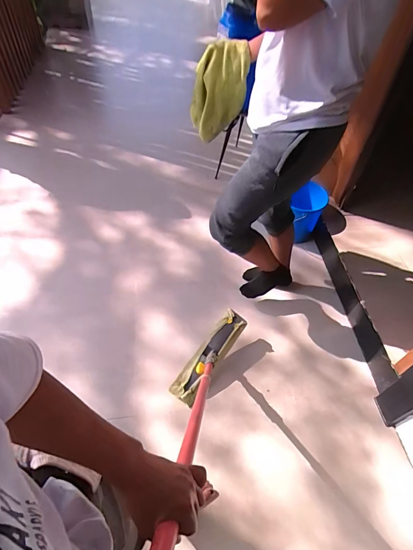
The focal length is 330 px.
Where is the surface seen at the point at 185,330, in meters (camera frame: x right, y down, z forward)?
(-0.087, 0.233, 1.391)

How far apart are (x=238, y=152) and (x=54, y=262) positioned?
136.2 centimetres

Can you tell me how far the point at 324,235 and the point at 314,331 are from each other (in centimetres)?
50.2

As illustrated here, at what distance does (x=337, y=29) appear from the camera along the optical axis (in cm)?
66.6

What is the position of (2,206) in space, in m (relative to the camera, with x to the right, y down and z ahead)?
(-1.125, -0.378, 1.884)

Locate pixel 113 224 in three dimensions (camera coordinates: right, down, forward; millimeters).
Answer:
(-477, -257, 1739)

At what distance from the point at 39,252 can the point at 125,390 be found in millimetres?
877

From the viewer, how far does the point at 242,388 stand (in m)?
1.242

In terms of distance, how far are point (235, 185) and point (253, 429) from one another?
0.822 m

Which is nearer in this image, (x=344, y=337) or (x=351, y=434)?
(x=351, y=434)

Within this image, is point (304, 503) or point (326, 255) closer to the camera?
point (304, 503)

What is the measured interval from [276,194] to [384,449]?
94.1 cm

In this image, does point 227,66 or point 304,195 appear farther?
point 304,195

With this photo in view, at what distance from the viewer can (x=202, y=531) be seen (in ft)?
3.168

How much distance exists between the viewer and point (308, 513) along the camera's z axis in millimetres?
994

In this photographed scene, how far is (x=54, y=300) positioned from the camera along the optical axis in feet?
5.074

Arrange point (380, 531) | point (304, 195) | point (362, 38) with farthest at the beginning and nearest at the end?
point (304, 195)
point (380, 531)
point (362, 38)

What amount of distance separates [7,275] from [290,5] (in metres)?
1.489

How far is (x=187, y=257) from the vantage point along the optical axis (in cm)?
161.9

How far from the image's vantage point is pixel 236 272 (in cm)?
153.5

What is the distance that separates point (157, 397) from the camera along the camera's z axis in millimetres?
1195

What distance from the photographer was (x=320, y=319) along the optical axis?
4.750 feet

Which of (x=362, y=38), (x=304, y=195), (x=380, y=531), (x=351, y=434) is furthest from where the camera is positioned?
(x=304, y=195)
